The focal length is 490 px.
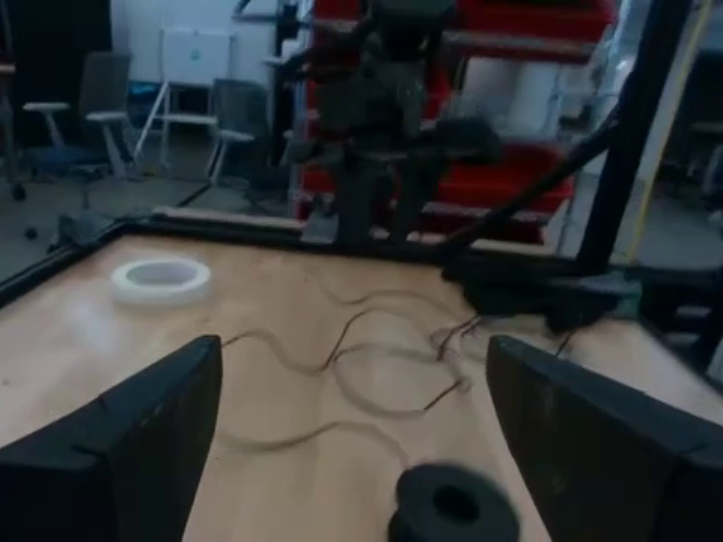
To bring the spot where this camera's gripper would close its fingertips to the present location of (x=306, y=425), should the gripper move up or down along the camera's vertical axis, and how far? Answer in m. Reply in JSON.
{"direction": "down", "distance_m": 0.097}

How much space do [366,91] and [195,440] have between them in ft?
1.08

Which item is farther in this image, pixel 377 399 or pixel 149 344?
pixel 149 344

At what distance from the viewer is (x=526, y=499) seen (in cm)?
32.4

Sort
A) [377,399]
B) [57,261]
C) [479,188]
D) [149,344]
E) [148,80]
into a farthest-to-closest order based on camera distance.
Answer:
1. [148,80]
2. [479,188]
3. [57,261]
4. [149,344]
5. [377,399]

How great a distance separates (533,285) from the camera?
631 mm

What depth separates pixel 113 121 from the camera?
105.65 inches

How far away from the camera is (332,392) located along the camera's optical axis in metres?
0.41

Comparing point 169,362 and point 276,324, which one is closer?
point 169,362

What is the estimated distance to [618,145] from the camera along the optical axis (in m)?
0.69

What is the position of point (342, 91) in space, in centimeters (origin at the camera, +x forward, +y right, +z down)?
(37.4, -1.5, -13.7)

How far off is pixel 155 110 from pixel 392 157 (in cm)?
462.7

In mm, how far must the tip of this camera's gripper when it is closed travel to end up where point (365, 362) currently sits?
360

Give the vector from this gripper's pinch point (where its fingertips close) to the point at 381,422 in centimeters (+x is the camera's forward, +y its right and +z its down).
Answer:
(27.2, 1.5, 9.8)

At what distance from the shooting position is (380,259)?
754 mm

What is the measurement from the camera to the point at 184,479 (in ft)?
0.27

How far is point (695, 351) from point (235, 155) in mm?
2798

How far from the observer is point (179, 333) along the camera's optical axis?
47.3cm

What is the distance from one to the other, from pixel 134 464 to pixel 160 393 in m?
0.01

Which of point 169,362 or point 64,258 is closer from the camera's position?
point 169,362

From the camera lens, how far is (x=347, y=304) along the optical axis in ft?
1.92

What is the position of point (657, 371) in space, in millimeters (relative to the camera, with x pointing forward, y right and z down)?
(518, 298, 102)

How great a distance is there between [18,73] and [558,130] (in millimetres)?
3562

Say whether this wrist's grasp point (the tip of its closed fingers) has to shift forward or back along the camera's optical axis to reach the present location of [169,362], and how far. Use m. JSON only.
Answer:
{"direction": "back", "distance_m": 0.023}

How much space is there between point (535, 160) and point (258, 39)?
3.19 metres

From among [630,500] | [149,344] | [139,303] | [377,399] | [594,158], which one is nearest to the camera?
[630,500]

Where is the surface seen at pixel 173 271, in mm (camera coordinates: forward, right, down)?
(593, -235, 1)
